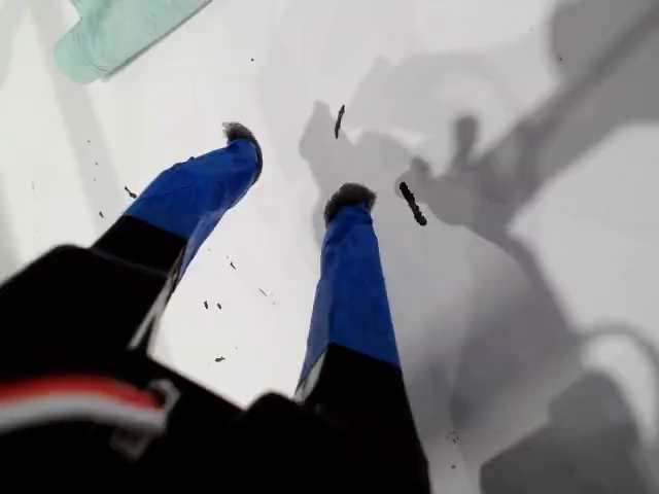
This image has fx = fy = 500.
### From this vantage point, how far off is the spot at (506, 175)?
That's 14.5 cm.

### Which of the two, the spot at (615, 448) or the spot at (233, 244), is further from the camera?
It's the spot at (233, 244).

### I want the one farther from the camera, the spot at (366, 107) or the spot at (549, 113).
the spot at (366, 107)

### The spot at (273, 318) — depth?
Looks like 20.7 cm.

